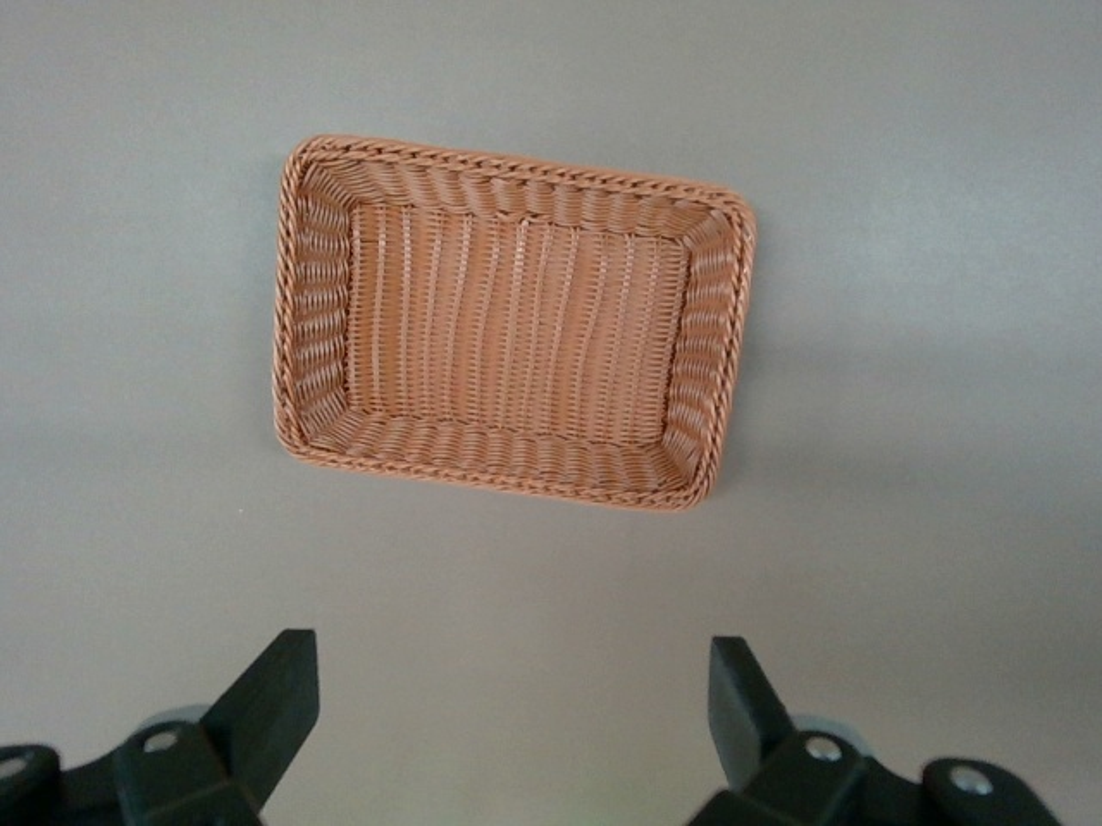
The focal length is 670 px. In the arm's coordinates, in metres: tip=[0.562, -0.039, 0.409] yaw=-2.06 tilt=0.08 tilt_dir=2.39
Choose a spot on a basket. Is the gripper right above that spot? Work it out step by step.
Basket: at (310, 293)
Going straight down, the gripper lands at: (554, 414)
Offset right in the picture ≈ -0.183 m
Offset up in the picture ≈ 0.104 m
Picture right, in the arm's axes = (cos(yaw), sin(yaw)) = (cos(-2.06), sin(-2.06)) = (-0.470, -0.883)
Picture up, in the arm's axes = (-sin(yaw), cos(yaw)) = (0.883, -0.470)
Move = offset right × picture right + offset up × picture up = -0.183 × (-0.470, -0.883) + 0.104 × (0.883, -0.470) = (0.178, 0.113) m
Target = tip + move = (0.562, -0.039) + (0.178, 0.113) = (0.740, 0.074) m
Length of the move = √(0.178² + 0.113²) = 0.211 m
Lined up (within 0.02 m)? 0.211 ≥ 0.02, so no
